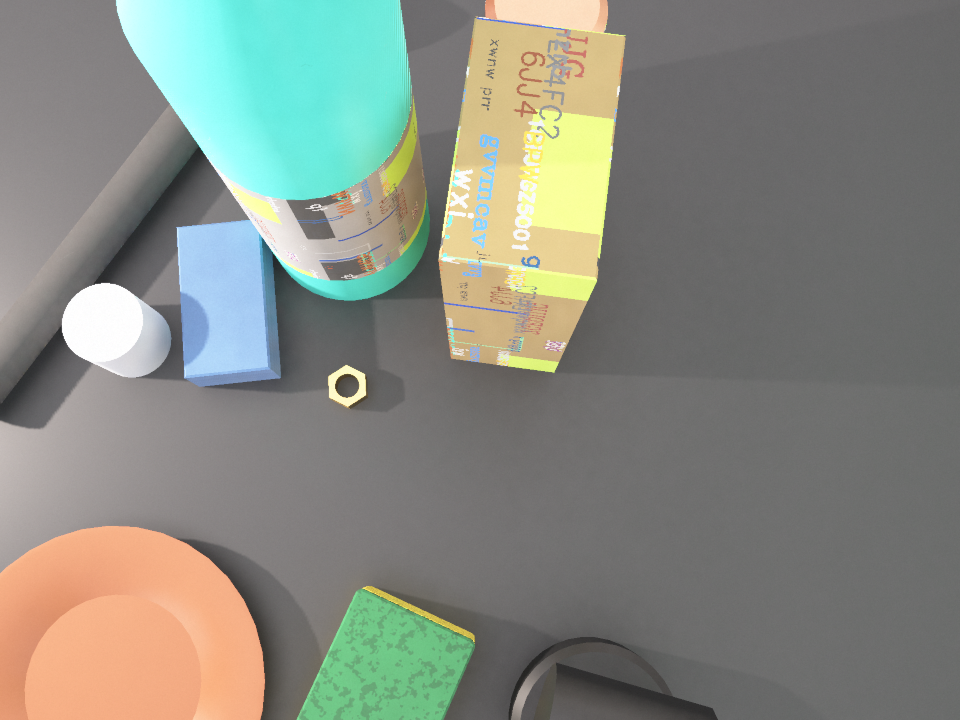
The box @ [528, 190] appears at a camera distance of 33.8 centimetres.
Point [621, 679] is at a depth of 45.0 centimetres.
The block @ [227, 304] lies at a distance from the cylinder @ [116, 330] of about 5.5 centimetres.
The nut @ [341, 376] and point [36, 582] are 18.3 centimetres apart.
